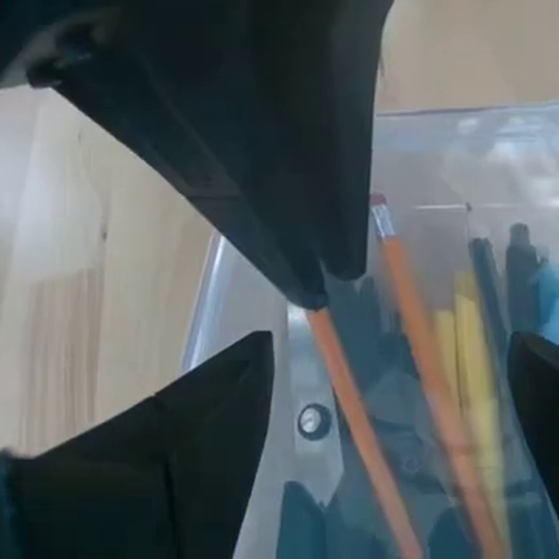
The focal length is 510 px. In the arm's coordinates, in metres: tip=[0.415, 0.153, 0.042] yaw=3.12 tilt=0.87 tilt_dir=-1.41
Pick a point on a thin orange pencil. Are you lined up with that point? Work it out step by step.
Thin orange pencil: pixel (359, 420)
Where the gripper would land if it went straight down: (415, 409)
Error right in the image ~ -0.016 m
Error up in the image ~ -0.003 m
Image right, in the arm's axes = (cos(yaw), sin(yaw)) = (cos(3.12), sin(3.12)) = (-1.000, 0.022)
Image up, in the arm's axes = (-sin(yaw), cos(yaw)) = (-0.022, -1.000)
Move = error right * image right + error up * image up = -0.016 * (-1.000, 0.022) + (-0.003) * (-0.022, -1.000) = (0.016, 0.003) m
Target = tip + move = (0.415, 0.153) + (0.016, 0.003) = (0.431, 0.156) m
Distance to move = sqrt(0.016**2 + 0.003**2) = 0.016 m
Lined up (within 0.02 m)? 0.016 < 0.02, so yes
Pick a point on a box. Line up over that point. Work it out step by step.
Box: pixel (382, 482)
Where the gripper would land if it went straight down: (415, 409)
Error right in the image ~ -0.010 m
Error up in the image ~ -0.019 m
Image right, in the arm's axes = (cos(yaw), sin(yaw)) = (cos(3.12), sin(3.12)) = (-1.000, 0.022)
Image up, in the arm's axes = (-sin(yaw), cos(yaw)) = (-0.022, -1.000)
Move = error right * image right + error up * image up = -0.010 * (-1.000, 0.022) + (-0.019) * (-0.022, -1.000) = (0.010, 0.019) m
Target = tip + move = (0.415, 0.153) + (0.010, 0.019) = (0.425, 0.172) m
Distance to move = sqrt(0.010**2 + 0.019**2) = 0.021 m
Already lined up (within 0.02 m)? 0.021 >= 0.02, so no
